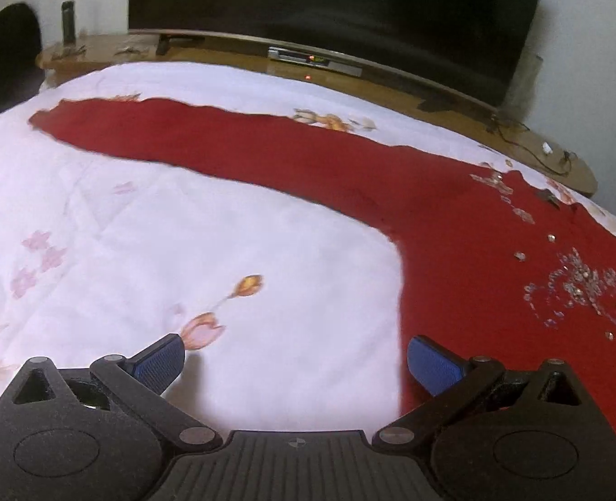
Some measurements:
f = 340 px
Prompt: Looking at this photo, what's the depth of the white flowered bedsheet at (114, 232)? Measure in mm.
Response: Approx. 200 mm.

Prompt: Next, the distance between the white flowered bedsheet at (114, 232) and the big dark television at (334, 0). Measure in mm.
Response: Approx. 823 mm.

Prompt: depth from camera for pixel (320, 402)
Measure in mm.
Response: Approx. 154 mm.

Prompt: how far away is the big dark television at (334, 0) from the camera in this shot
Measure in mm.
Response: Approx. 701 mm.

Prompt: From the camera, how far is the red sweater at (501, 269)? Measure in mm.
Response: Approx. 250 mm.

Prompt: What's the distance to the low wooden cabinet at (388, 82) from the camera position? Measure in mm.
Response: Approx. 851 mm.

